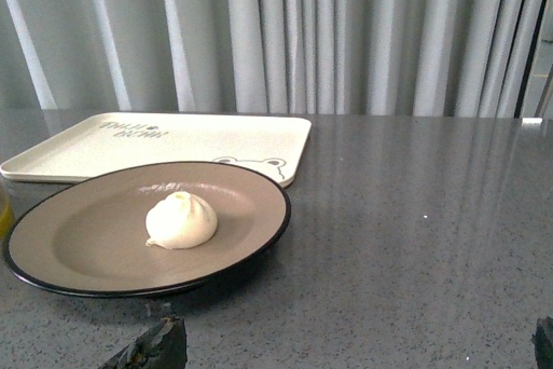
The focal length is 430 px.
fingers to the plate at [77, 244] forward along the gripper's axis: 22 centimeters
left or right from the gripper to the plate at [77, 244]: left
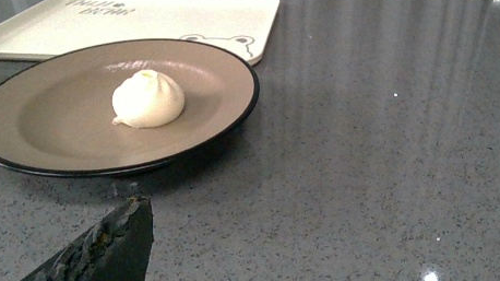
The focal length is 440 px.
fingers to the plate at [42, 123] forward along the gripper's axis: 22 centimeters
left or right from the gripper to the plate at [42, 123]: left
